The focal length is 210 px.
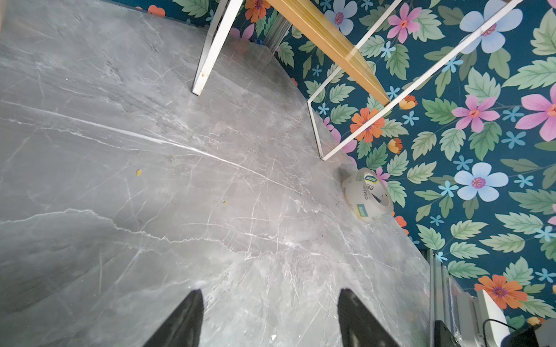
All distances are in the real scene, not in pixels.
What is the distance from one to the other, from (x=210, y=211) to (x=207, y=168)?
58 millimetres

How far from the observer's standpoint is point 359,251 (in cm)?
37.4

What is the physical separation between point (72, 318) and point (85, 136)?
0.486 feet

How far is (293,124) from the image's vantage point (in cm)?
47.3

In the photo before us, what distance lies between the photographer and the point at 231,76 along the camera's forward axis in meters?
0.42

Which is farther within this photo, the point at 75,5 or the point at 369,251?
the point at 369,251

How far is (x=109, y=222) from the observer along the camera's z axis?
174 millimetres

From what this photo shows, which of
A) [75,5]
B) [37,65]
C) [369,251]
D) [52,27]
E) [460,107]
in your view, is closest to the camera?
[37,65]

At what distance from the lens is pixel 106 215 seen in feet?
0.58

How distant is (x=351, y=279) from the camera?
322 mm

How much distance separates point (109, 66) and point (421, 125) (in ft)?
2.03

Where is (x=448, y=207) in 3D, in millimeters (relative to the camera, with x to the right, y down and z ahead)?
(430, 81, 537)

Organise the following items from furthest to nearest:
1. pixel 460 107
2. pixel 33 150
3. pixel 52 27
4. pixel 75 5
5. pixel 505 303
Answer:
pixel 505 303 → pixel 460 107 → pixel 75 5 → pixel 52 27 → pixel 33 150

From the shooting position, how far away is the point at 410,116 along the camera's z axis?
53.6 centimetres

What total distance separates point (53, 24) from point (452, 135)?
0.71 m

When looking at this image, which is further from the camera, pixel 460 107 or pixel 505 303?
pixel 505 303

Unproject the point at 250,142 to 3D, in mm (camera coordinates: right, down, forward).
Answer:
(-46, -46, 346)

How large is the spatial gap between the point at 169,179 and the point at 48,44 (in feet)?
0.61

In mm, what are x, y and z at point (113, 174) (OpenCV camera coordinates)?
(-156, 1, 196)

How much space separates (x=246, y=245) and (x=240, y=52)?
434 mm

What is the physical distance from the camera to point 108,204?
18.0 cm

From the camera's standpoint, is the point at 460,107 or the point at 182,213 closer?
the point at 182,213

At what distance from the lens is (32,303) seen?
0.13 m
